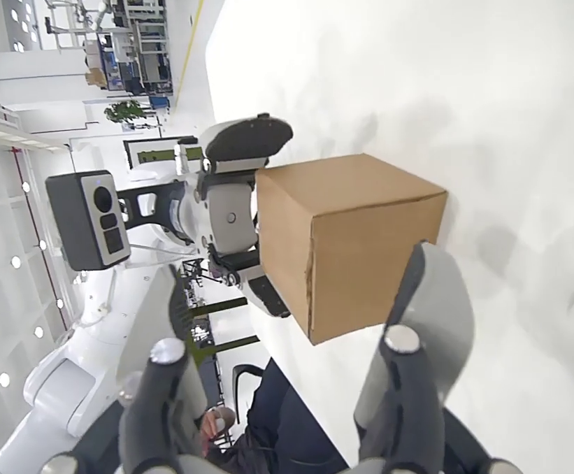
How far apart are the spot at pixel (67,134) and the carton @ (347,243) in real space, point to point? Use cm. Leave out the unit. 721.6
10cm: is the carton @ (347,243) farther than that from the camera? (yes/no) yes
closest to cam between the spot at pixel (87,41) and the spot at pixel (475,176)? spot at pixel (475,176)
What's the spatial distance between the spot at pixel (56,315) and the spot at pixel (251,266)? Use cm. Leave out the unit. 758.4
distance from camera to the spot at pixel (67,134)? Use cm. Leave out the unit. 591.5
